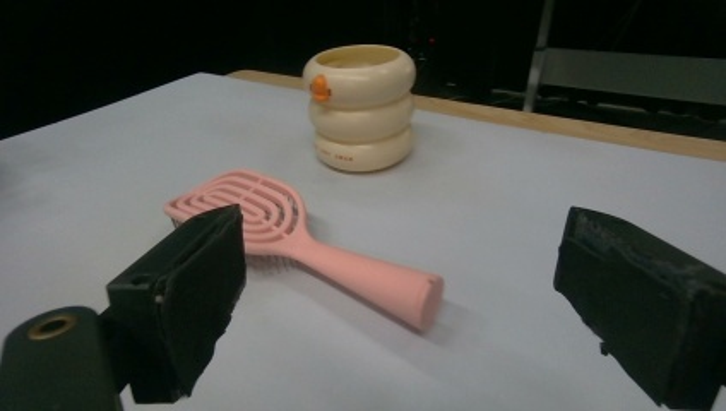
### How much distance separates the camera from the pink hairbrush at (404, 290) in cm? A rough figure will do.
20 cm

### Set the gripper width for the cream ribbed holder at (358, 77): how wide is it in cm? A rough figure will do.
10 cm

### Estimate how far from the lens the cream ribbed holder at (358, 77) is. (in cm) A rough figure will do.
31 cm

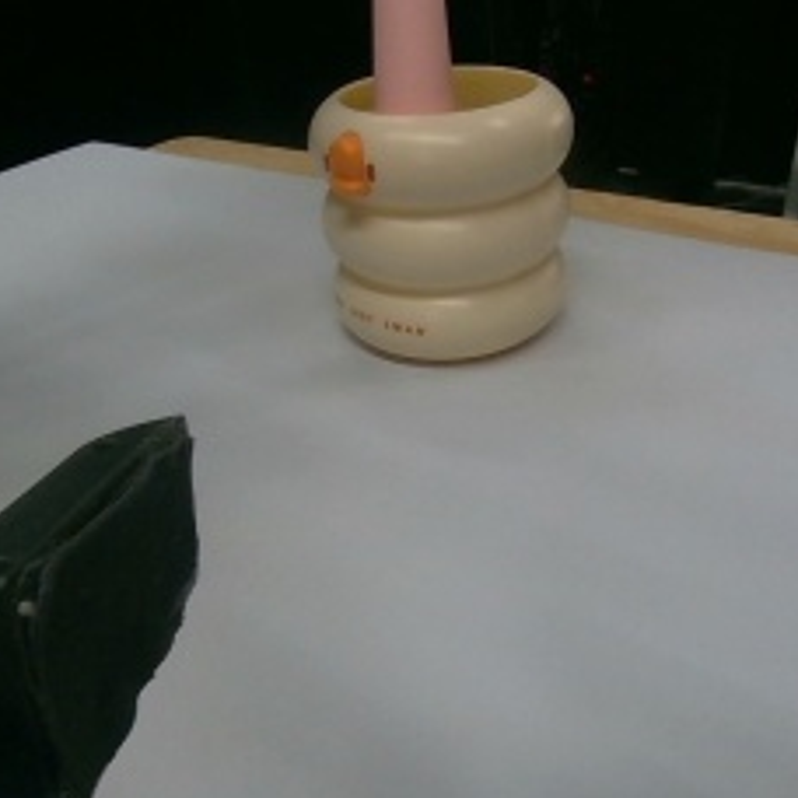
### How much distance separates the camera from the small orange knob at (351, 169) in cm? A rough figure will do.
27 cm

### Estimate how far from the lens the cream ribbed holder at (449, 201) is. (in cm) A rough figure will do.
27 cm

